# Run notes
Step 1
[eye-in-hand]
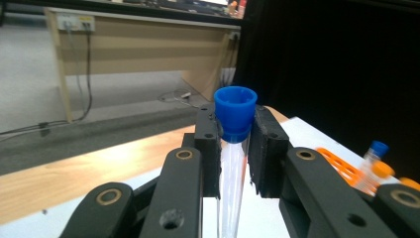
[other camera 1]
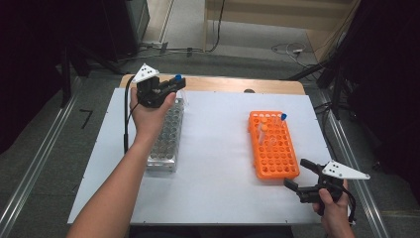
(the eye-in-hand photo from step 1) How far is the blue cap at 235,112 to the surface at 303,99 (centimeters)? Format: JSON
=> {"answer_cm": 129}
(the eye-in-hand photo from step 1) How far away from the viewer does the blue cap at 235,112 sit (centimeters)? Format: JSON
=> {"answer_cm": 9}
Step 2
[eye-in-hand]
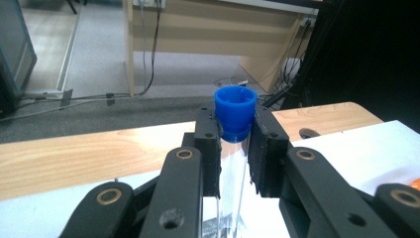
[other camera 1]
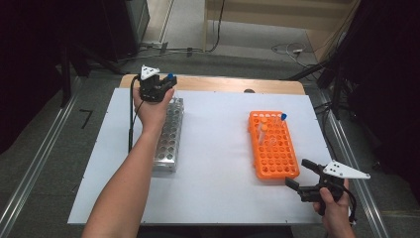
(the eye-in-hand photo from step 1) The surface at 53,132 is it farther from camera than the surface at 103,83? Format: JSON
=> {"answer": false}
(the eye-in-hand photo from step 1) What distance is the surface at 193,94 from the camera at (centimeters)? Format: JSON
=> {"answer_cm": 209}
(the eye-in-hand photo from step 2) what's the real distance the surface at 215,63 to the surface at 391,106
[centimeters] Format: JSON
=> {"answer_cm": 151}
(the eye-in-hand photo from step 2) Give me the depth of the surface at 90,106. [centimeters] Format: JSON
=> {"answer_cm": 135}
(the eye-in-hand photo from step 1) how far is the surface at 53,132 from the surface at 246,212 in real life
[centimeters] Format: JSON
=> {"answer_cm": 142}
